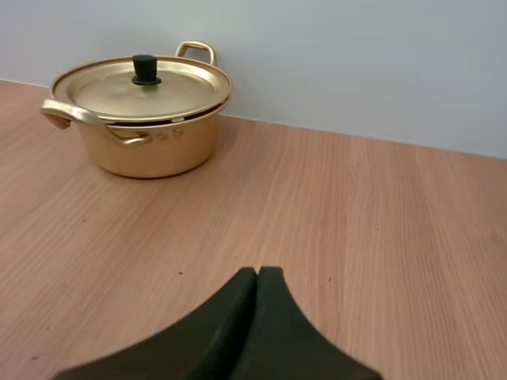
Q: Verify: width of the pot > 9 cm?
A: yes
Q: The pot @ (143, 109) and the lid @ (136, 89): distance in centimetres?
A: About 4.3 cm.
